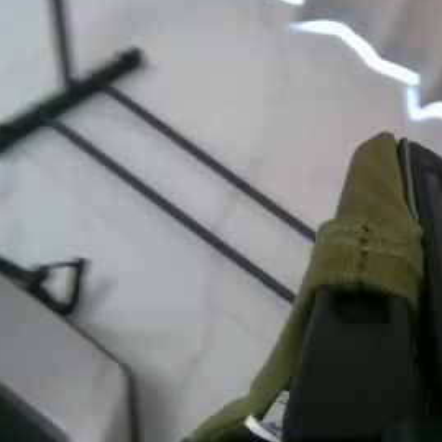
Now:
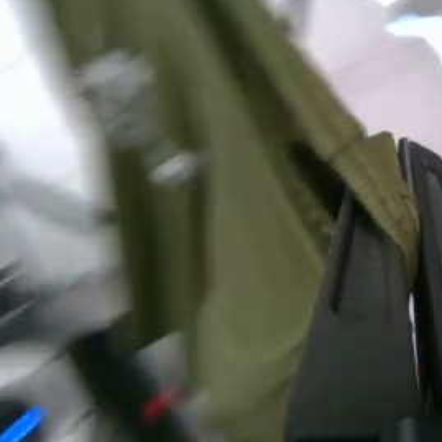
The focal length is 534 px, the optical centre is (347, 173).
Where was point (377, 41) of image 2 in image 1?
out of view
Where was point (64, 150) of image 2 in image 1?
out of view
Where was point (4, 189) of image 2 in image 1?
out of view
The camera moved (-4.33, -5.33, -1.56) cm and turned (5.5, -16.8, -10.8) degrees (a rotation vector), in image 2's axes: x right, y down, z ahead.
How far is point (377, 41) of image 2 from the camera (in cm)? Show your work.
Same point in image 1: out of view, so can't triangulate
Depth by eye: about 163.3 cm
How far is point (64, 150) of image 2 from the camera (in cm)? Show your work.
Same point in image 1: out of view, so can't triangulate
Depth by eye: about 115.7 cm
